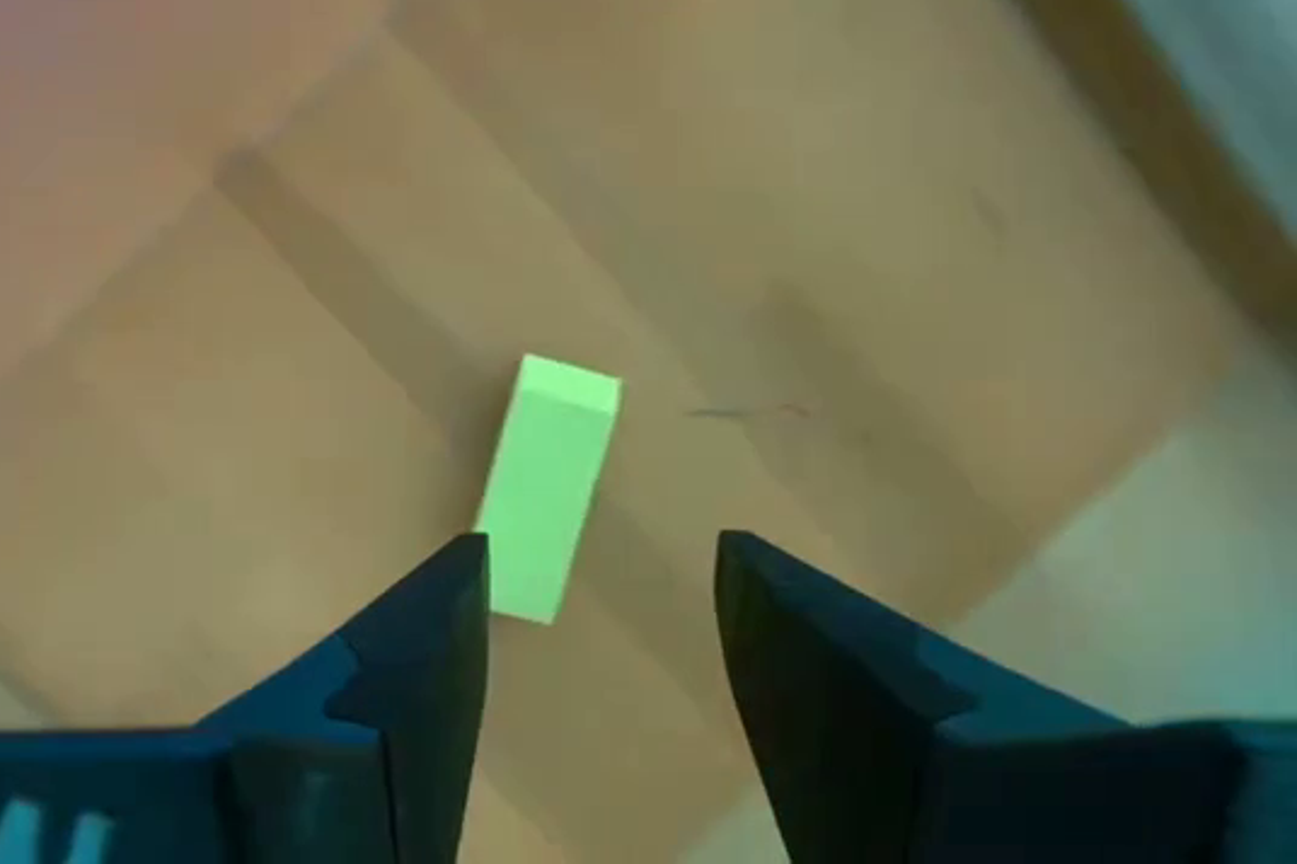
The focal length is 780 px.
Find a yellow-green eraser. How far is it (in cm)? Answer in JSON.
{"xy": [562, 407], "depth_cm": 14.8}
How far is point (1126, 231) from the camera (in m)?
0.157
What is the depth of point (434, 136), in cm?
14.6
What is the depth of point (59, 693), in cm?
15.7
